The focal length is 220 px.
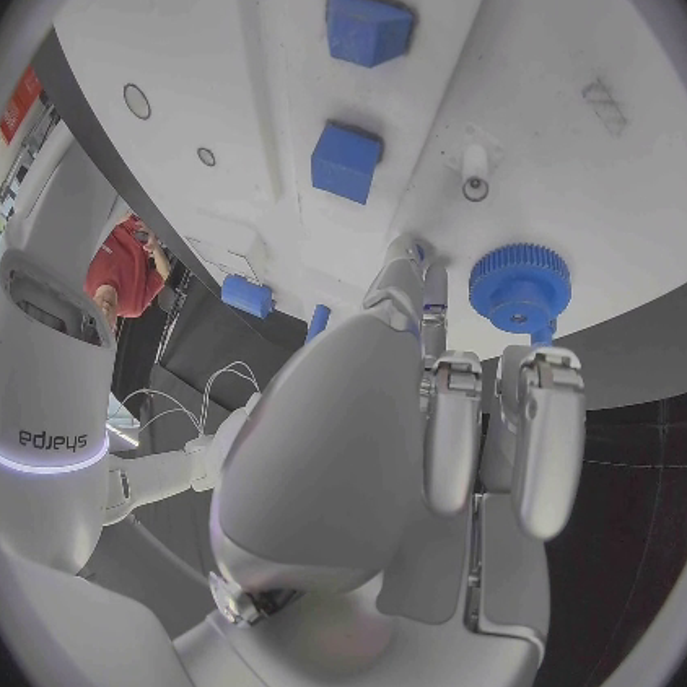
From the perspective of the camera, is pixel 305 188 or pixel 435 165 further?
pixel 305 188

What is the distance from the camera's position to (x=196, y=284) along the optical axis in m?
1.333

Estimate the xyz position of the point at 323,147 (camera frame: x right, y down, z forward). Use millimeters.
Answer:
(-8, -54, 64)

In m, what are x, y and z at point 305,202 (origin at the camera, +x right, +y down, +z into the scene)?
(-0.021, -0.059, 0.106)

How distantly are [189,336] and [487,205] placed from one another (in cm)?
161.3

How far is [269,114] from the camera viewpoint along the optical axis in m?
0.072

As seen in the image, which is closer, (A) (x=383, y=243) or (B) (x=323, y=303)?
(A) (x=383, y=243)

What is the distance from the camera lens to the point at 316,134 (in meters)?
0.070

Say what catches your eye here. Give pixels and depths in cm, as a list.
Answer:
- blue gear [520, 284]: 9.0 cm
- white peg [476, 168]: 5.9 cm

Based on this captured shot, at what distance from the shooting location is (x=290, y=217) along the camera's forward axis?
0.134 m

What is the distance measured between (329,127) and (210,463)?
570 mm

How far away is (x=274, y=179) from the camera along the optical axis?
102 millimetres

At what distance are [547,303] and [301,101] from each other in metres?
0.141

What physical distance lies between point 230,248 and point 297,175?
0.096 metres

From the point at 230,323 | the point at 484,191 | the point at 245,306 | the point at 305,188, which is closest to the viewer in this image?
the point at 484,191

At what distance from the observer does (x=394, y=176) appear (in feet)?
0.256

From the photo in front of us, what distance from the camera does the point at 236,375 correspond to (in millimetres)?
1128

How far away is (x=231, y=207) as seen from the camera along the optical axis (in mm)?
137
